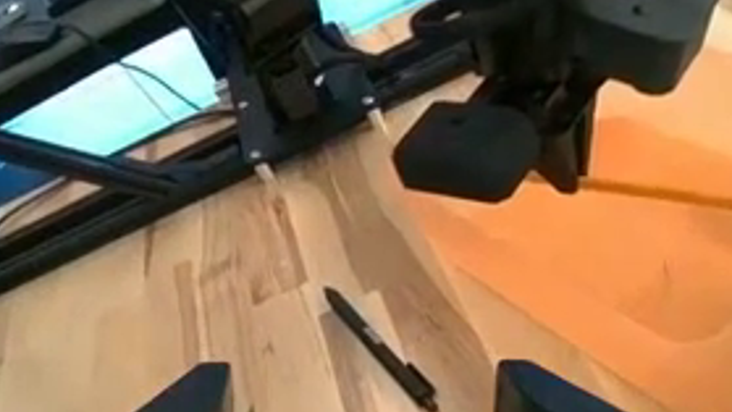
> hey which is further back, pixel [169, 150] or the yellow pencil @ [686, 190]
Pixel [169, 150], by depth.
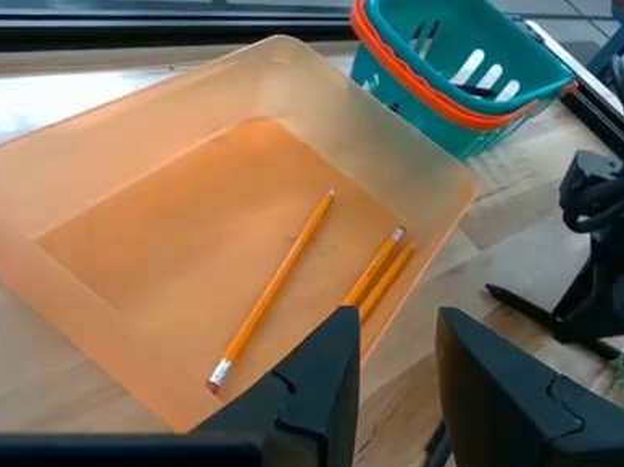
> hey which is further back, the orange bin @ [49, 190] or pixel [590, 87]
Pixel [590, 87], by depth.
